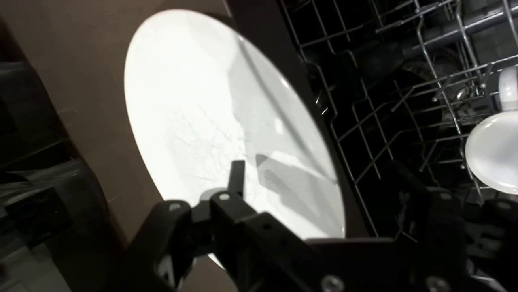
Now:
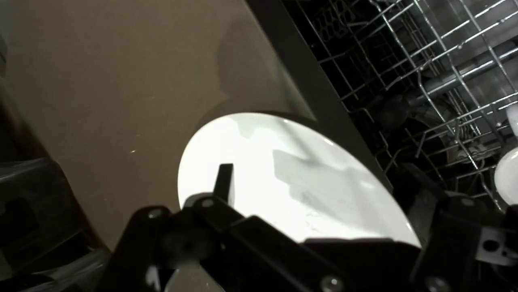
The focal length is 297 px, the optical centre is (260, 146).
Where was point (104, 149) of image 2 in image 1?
[69, 59]
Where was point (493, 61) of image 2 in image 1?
[504, 13]
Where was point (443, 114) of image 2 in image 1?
[436, 69]
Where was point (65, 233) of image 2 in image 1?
[46, 140]
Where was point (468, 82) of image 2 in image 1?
[474, 35]
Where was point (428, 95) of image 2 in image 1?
[424, 45]
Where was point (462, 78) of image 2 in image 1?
[465, 30]
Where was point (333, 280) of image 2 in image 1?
on the gripper
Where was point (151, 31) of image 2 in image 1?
out of view
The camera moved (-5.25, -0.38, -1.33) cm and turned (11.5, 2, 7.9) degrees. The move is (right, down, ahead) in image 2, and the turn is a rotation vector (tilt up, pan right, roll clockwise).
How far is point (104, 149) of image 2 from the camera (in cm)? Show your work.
Same point in image 1: (69, 59)
Lens distortion: small
Without the rotation = (69, 59) rotated by (-11.5, -2, -7.9) degrees = (54, 147)
Disparity in x = 54 − 104 = -50 px
Pixels from centre = 54 − 260 = -206 px
Depth = (focal length × move right − pixels from centre × move ahead) ÷ disparity = (297 × (-5.25) − (-206) × (-1.33)) ÷ (-50) = (-1559.25 − 273.98) ÷ (-50) = -1833.23 ÷ (-50) = 36.7 cm
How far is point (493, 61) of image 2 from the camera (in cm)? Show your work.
Same point in image 1: (504, 13)
Lens distortion: small
Without the rotation = (504, 13) rotated by (-11.5, -2, -7.9) degrees = (456, 54)
Disparity in x = 456 − 493 = -37 px
Pixels from centre = 456 − 260 = 196 px
Depth = (focal length × move right − pixels from centre × move ahead) ÷ disparity = (297 × (-5.25) − 196 × (-1.33)) ÷ (-37) = (-1559.25 − (-260.68)) ÷ (-37) = -1298.57 ÷ (-37) = 35.1 cm
